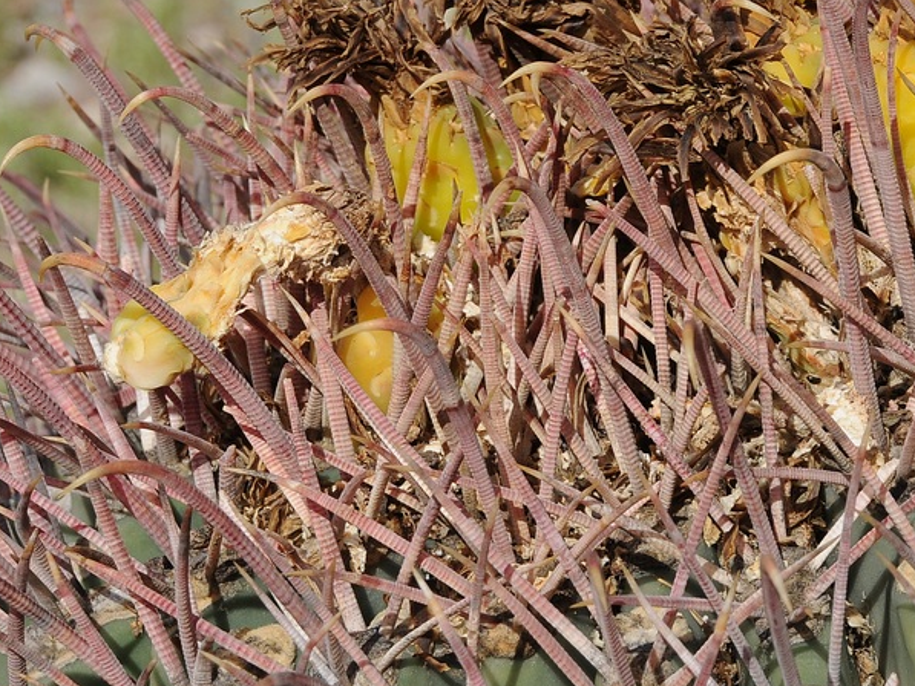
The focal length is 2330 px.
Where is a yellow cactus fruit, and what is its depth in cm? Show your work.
Pixel: (215, 291)
Edge pixels: (106, 372), (322, 213)
Apparent size = √((322 - 106)² + (372 - 213)²) = 268 px
Physical size ≈ 4.1 cm
Depth = focal length · physical size / apparent size = 2330 · 4.1 / 268 = 35.6 cm
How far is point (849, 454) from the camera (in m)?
0.350
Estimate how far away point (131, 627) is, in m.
0.362
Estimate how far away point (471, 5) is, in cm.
37.0
